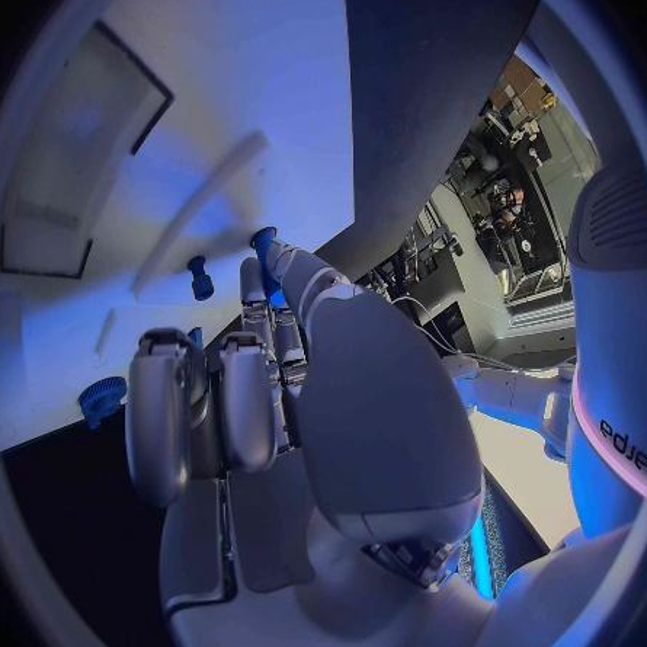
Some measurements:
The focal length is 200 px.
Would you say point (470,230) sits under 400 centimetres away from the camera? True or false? True.
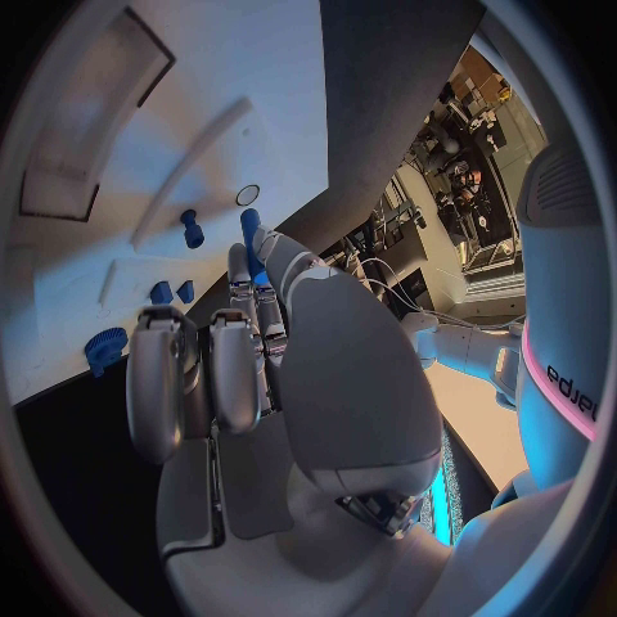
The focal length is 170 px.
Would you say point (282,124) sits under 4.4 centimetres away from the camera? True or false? False.
